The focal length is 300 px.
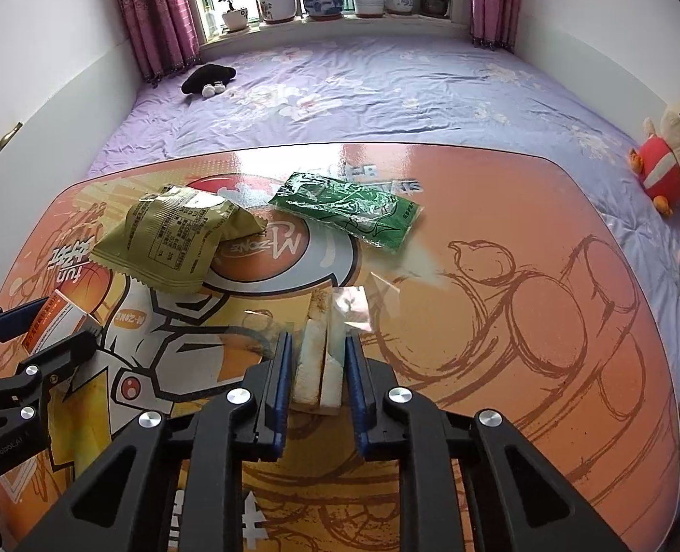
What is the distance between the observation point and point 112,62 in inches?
27.78

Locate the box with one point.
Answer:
(59, 321)

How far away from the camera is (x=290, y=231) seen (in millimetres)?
174

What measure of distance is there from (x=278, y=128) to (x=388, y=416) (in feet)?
2.688

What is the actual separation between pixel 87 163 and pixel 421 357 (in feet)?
3.598

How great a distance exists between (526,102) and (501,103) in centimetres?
17.7

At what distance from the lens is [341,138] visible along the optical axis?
0.693m

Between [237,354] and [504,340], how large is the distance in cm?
13.0

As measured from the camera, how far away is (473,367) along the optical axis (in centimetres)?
12.4

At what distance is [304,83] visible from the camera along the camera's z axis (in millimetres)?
913

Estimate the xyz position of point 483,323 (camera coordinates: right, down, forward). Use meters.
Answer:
(0.073, 0.024, 0.137)

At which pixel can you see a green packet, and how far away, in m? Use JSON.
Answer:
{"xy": [351, 210], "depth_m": 0.172}

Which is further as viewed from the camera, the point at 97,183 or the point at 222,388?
the point at 97,183

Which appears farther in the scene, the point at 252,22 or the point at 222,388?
the point at 252,22

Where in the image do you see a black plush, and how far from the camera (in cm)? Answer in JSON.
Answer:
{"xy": [208, 77], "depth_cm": 89.4}

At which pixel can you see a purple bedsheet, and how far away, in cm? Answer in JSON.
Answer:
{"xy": [371, 86], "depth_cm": 88.0}

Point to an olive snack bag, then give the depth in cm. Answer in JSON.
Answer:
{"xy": [173, 240], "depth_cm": 11.9}

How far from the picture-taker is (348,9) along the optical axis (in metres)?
1.155

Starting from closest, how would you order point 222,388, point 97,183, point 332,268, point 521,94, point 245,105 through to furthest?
1. point 222,388
2. point 332,268
3. point 97,183
4. point 245,105
5. point 521,94

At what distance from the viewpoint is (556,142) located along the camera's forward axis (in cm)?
70.4

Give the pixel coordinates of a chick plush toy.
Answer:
[674,153]

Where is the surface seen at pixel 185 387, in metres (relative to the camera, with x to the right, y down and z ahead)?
(-0.071, 0.053, 0.118)

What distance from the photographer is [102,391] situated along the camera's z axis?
0.110 meters
